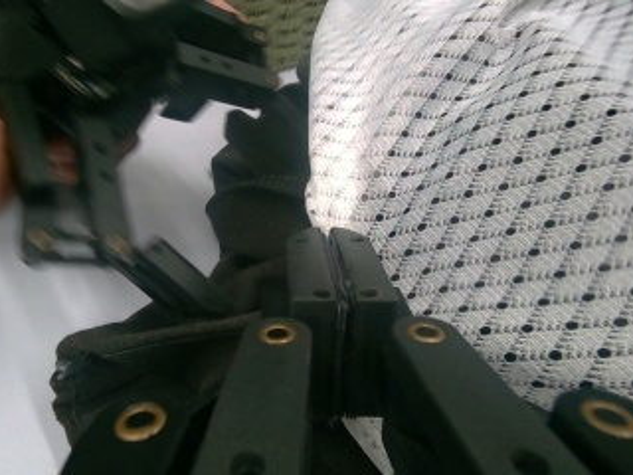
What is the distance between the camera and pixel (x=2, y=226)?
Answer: The depth is 221 mm.
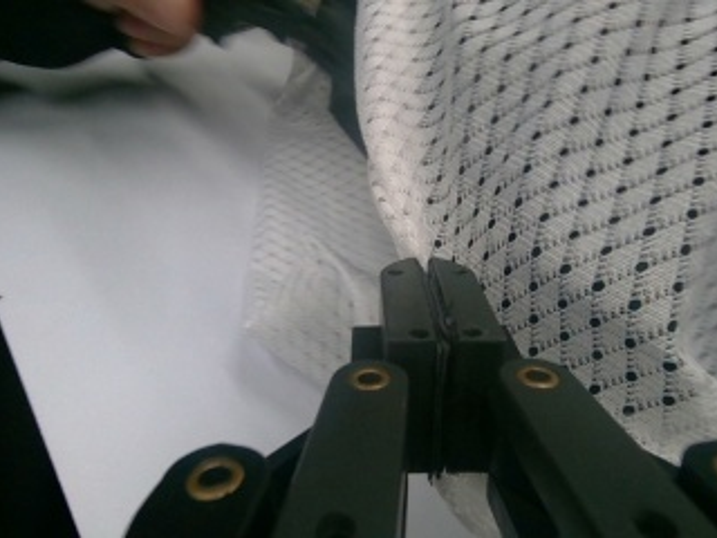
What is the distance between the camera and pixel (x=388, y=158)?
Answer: The depth is 158 mm.
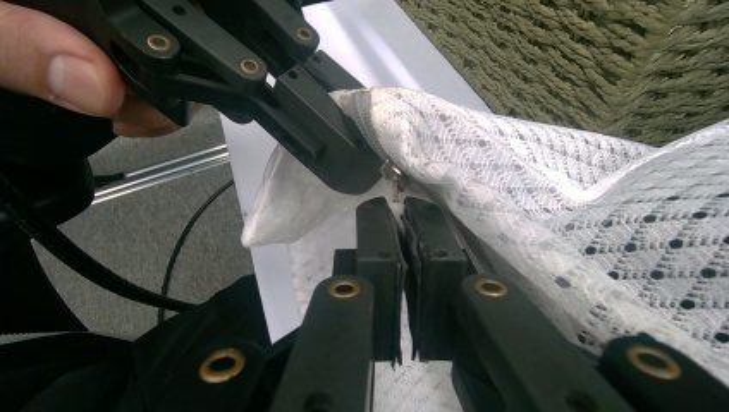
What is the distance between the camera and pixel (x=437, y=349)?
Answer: The depth is 75 mm.
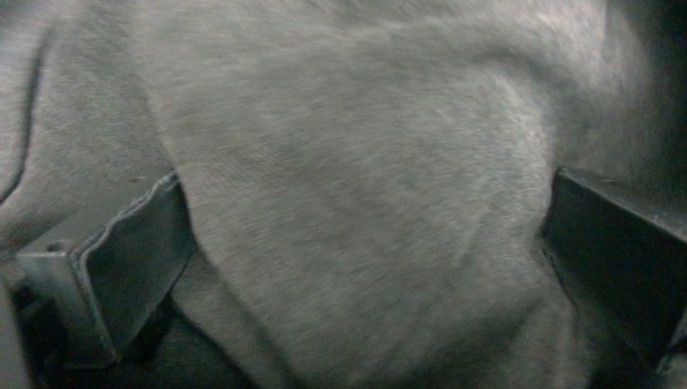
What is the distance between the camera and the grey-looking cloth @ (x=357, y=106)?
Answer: The depth is 90 mm.
